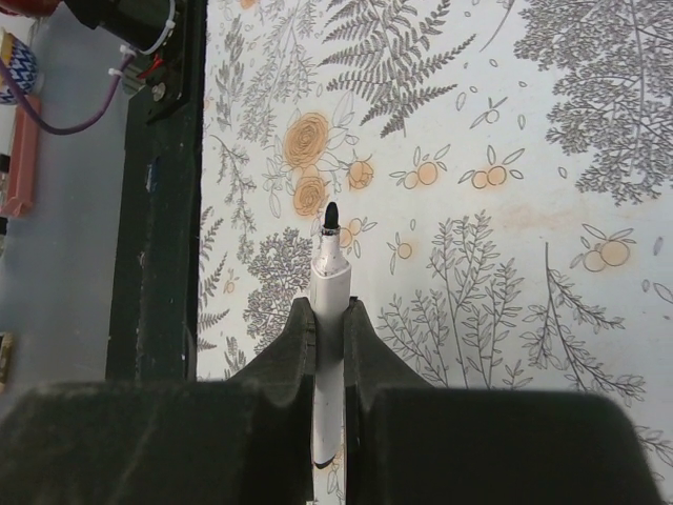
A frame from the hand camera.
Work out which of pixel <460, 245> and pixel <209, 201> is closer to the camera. Pixel <460, 245>.
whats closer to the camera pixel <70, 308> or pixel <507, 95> Pixel <507, 95> is in front.
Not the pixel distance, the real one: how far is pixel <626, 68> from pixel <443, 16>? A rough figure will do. Straight line: 103 mm.
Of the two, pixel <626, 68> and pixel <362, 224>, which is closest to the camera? The nearer one is pixel <626, 68>.
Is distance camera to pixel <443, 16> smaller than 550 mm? yes
